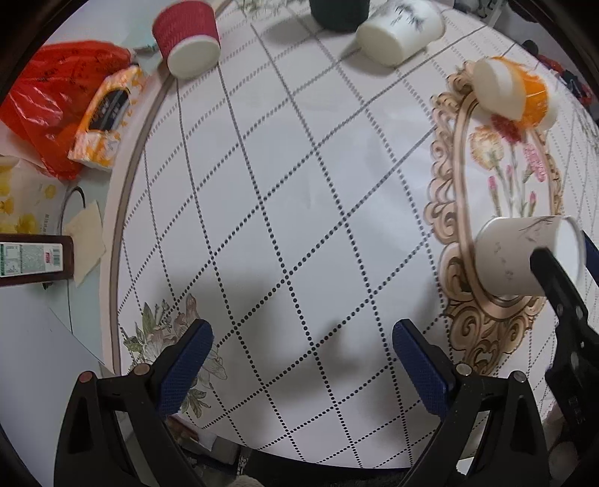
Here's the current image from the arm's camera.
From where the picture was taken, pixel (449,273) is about 6.4 in away.
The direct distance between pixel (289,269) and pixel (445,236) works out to 5.2 in.
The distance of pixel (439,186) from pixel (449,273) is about 2.9 in.
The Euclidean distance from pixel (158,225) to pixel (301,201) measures 5.7 in.
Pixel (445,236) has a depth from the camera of 6.4 in.
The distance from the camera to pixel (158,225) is 7.8 in.
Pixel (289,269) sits 7.1 in from the camera.
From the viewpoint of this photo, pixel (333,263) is 6.9 in away.
